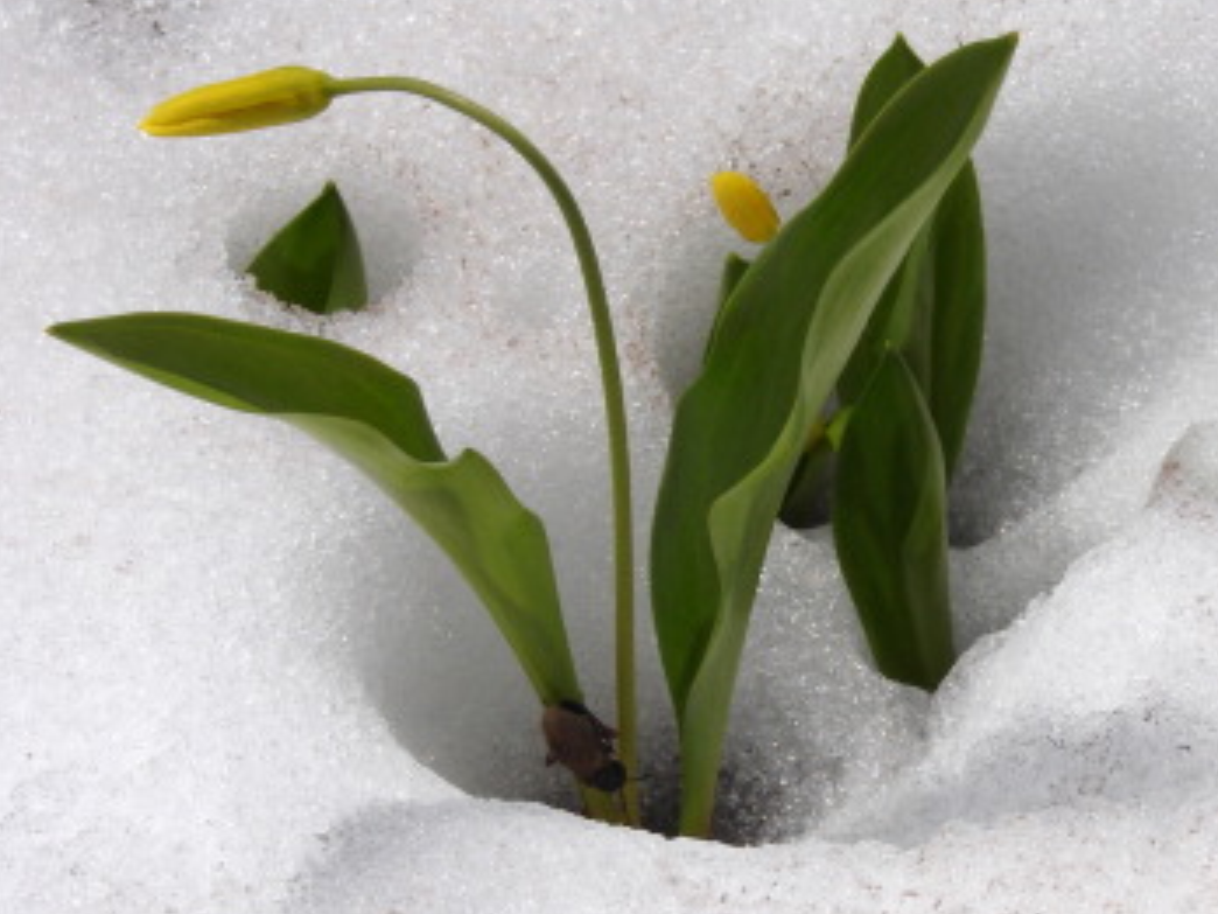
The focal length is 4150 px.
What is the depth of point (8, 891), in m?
0.704
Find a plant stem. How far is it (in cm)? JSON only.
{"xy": [603, 376], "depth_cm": 70.4}
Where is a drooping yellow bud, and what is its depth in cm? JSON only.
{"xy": [243, 103], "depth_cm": 65.5}
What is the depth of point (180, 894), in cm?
70.2
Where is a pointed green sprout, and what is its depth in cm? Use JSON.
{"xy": [785, 386], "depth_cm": 73.0}
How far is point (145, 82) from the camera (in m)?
0.858
